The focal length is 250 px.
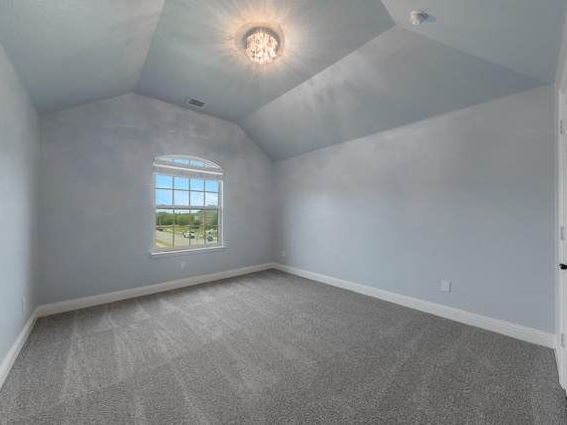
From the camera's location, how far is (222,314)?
9.91 feet

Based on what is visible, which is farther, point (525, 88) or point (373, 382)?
point (525, 88)

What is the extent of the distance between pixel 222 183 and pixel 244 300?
210 cm

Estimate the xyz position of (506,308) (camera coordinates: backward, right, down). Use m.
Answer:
(-2.51, 2.21, 0.95)

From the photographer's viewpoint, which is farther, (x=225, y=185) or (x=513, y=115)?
(x=225, y=185)

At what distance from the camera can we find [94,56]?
7.39 feet

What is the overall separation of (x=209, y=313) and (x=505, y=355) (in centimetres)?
290

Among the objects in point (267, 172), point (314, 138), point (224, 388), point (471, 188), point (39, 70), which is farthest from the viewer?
point (267, 172)

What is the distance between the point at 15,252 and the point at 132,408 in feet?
5.74

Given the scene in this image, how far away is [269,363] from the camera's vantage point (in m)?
2.04

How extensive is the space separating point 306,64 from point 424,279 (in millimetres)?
2869

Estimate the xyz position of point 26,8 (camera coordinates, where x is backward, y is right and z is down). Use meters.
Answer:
(-1.54, -1.55, -1.23)

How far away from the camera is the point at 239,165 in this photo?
4743mm

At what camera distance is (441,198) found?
2.94 m

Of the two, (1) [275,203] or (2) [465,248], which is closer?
(2) [465,248]

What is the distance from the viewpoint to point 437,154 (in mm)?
2969

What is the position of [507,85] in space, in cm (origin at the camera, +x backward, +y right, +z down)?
(-236, 209, -119)

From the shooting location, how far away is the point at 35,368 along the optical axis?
6.51 ft

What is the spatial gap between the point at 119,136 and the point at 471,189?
14.5ft

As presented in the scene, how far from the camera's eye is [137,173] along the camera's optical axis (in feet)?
12.0

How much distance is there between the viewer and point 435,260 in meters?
3.00

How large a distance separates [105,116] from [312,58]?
280 cm

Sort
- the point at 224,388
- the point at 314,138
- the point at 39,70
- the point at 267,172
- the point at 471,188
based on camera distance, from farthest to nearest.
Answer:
the point at 267,172 > the point at 314,138 > the point at 471,188 > the point at 39,70 > the point at 224,388
